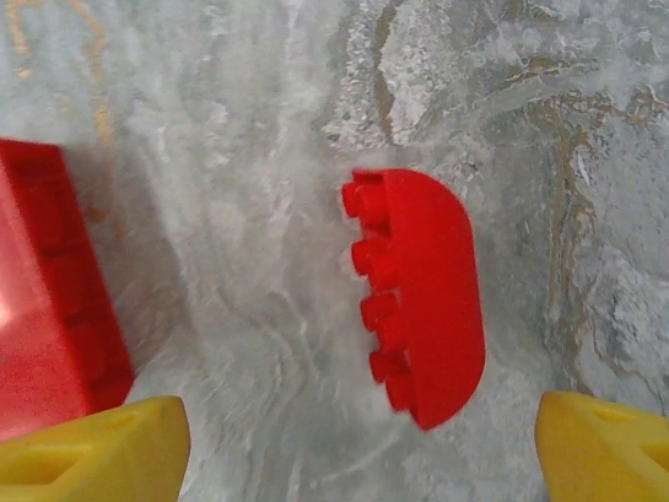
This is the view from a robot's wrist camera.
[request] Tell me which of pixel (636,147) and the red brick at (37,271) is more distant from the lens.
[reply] pixel (636,147)
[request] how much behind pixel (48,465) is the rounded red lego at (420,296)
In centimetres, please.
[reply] 3.3
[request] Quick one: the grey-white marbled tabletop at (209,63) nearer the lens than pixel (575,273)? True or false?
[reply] True.
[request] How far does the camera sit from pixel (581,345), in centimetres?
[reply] 15.8
